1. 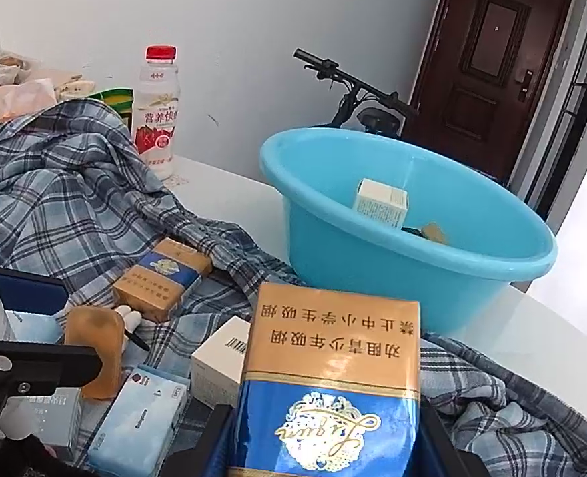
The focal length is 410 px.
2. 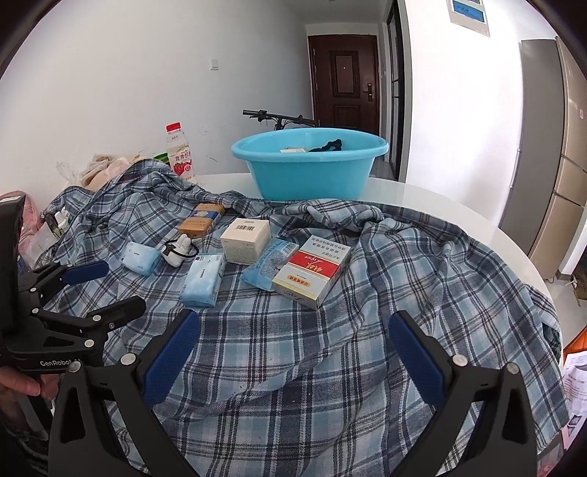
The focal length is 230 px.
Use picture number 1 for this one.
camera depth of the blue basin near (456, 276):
0.9 feet.
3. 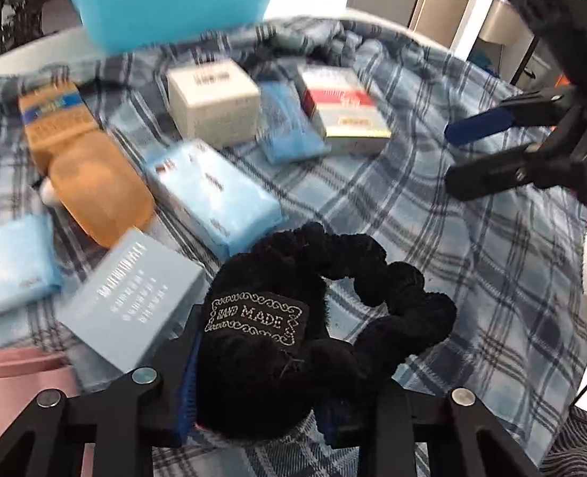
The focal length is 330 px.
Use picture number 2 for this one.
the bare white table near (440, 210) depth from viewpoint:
1.3 feet.
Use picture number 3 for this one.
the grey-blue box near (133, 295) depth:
0.4 feet.
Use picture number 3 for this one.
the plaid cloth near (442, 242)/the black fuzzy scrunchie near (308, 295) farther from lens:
The plaid cloth.
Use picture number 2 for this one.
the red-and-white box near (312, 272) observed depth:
0.8 feet.
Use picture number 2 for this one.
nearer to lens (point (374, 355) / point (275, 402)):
Point (275, 402).
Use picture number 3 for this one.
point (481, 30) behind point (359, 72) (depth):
5.1 feet.
